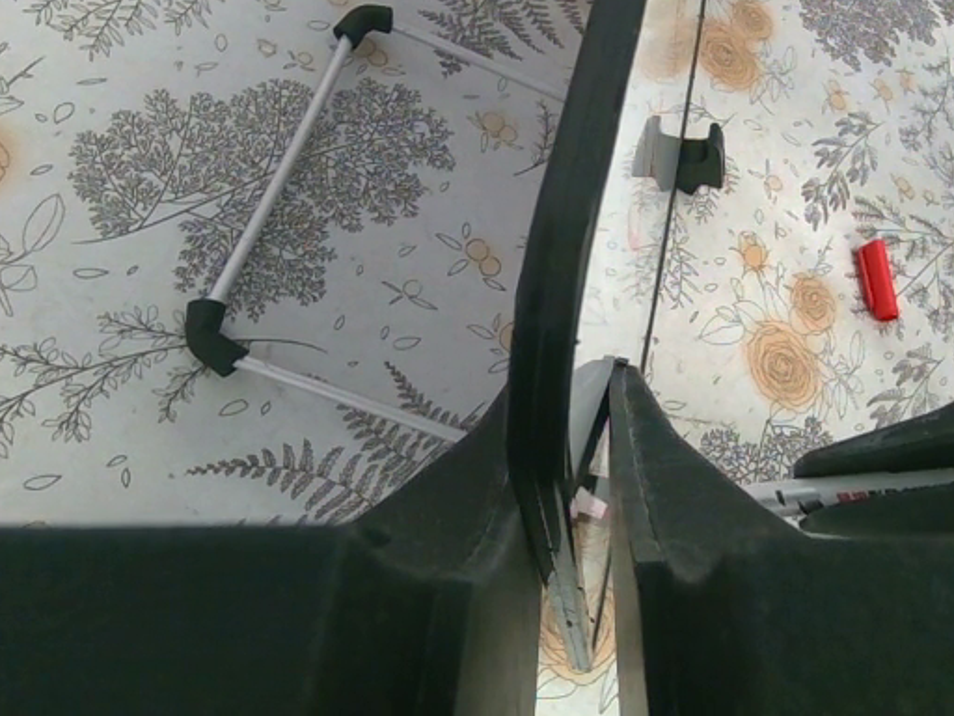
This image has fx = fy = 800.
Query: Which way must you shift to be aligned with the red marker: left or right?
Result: Hmm, right.
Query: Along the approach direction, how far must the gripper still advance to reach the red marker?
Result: Around 7.0 inches to go.
